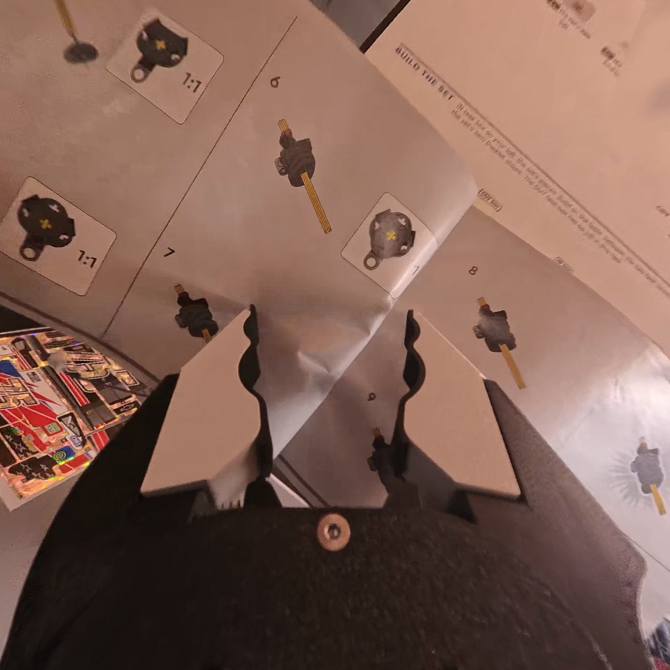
Prompt: Which one is farther, camera-wise: the point at [191, 190] or the point at [361, 9]?
Response: The point at [361, 9].

Prompt: Depth to the point at [607, 643], please. Round it.
Response: 4 centimetres.

Prompt: does the camera sit more than 71 centimetres from the point at [20, 321]
Return a boolean.
Response: False

Prompt: For this image, determine the depth of the point at [347, 272]. Round it.
Response: 15 centimetres.

Prompt: How far away does the point at [606, 276] sit from the point where this was shot? Round it.
Response: 17 centimetres.

Prompt: What's the camera's distance to the point at [326, 481]? Round it.
Response: 16 centimetres.

